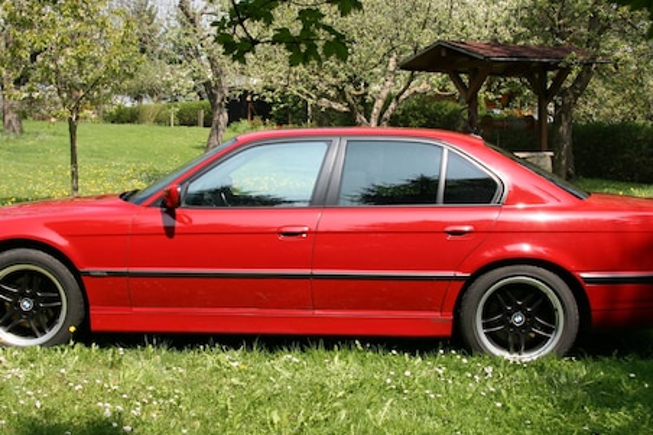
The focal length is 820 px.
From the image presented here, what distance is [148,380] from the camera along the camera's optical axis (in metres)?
4.61

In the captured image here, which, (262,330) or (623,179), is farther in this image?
(623,179)

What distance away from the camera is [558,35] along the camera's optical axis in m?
19.1

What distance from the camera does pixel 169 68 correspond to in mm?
23615

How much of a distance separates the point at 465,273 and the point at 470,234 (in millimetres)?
238

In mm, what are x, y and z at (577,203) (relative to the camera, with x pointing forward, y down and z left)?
(5154, -90, -1546)

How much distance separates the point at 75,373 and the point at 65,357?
0.26 m

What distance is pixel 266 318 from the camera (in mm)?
5106

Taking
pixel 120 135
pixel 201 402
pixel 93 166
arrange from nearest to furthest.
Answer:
pixel 201 402 → pixel 93 166 → pixel 120 135

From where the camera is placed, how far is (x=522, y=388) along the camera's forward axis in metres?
4.62

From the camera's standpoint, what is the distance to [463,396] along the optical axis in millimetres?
4463

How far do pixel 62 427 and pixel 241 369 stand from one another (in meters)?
1.20

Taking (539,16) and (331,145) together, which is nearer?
(331,145)

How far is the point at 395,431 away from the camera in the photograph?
397cm

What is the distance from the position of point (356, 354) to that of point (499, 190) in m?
1.36

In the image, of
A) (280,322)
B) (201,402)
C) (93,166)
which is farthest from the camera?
(93,166)

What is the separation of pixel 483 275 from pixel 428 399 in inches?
38.4

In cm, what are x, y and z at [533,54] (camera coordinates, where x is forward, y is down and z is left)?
(1353, -266, -337)

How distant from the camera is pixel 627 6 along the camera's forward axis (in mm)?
3254

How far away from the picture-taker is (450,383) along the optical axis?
464 centimetres

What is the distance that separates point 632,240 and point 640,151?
58.2 ft

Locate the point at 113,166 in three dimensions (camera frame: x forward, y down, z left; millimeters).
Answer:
(22821, -1417, 5976)
